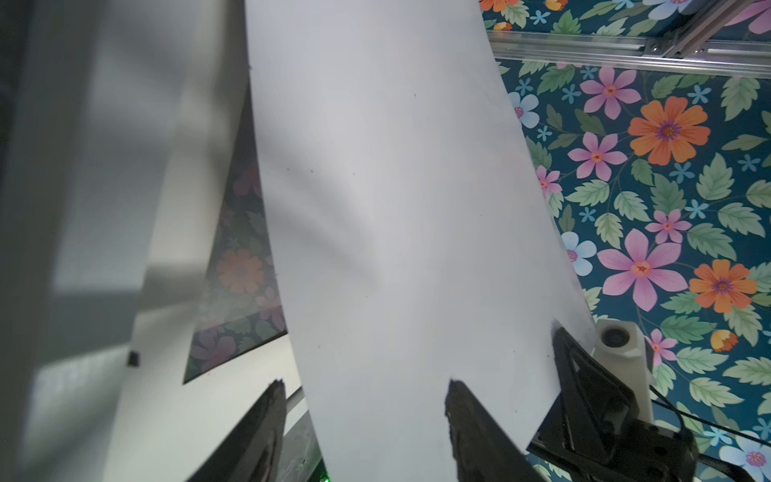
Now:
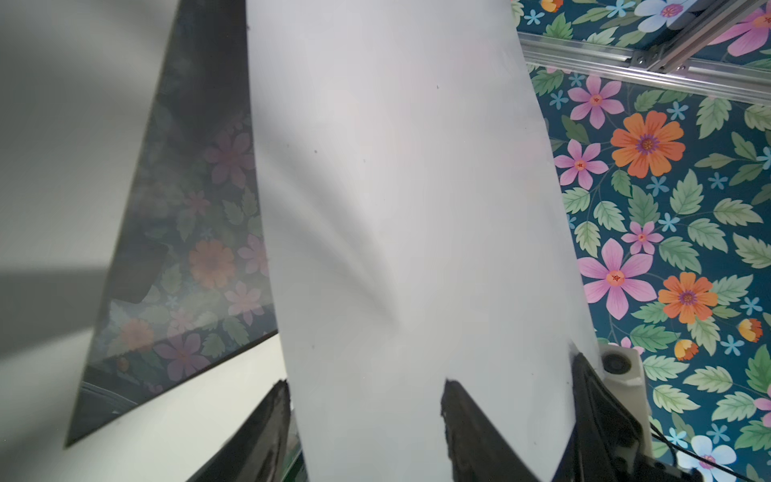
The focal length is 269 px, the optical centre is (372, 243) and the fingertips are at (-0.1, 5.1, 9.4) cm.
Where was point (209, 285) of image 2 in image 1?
[239, 291]
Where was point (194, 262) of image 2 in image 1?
[222, 271]
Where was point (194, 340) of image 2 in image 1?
[228, 343]
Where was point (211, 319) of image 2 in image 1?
[243, 322]
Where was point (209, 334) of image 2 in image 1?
[243, 337]
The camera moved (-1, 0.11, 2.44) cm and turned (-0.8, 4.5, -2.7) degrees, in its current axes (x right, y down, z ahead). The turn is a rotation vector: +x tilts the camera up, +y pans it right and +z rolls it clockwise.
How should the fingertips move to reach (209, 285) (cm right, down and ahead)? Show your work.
In image 1: (239, 291)
Lens distortion: small
Corrected for the turn = (239, 291) rotated by (0.8, -4.5, 2.7) degrees = (210, 282)
Disparity in y = 282 − 285 = -3 px, too small to triangulate
Estimated depth ≈ 12.2 cm
Right of the camera = (x − centre x) × depth ÷ focal length = (209 − 372) × 12.2 ÷ 269 = -7.4 cm
Down from the camera = (y − centre y) × depth ÷ focal length = (285 − 243) × 12.2 ÷ 269 = 1.9 cm
From the fingertips = (right, down, depth) − fingertips = (-7.4, 1.9, 12.2) − (-0.1, 5.1, 9.4) = (-7.3, -3.2, 2.8) cm
Between the fingers? no
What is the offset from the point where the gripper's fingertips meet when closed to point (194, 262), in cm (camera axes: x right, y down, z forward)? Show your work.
In image 1: (222, 271)
Lens distortion: small
Corrected for the turn = (222, 271) rotated by (0.8, -4.5, 2.7) degrees = (192, 261)
Disparity in x = 192 − 194 = -2 px, too small to triangulate
Estimated depth ≈ 11.0 cm
Right of the camera = (x − centre x) × depth ÷ focal length = (194 − 372) × 11.0 ÷ 269 = -7.3 cm
Down from the camera = (y − centre y) × depth ÷ focal length = (262 − 243) × 11.0 ÷ 269 = 0.8 cm
From the fingertips = (right, down, depth) − fingertips = (-7.3, 0.8, 11.0) − (-0.1, 5.1, 9.4) = (-7.2, -4.3, 1.6) cm
Between the fingers? no
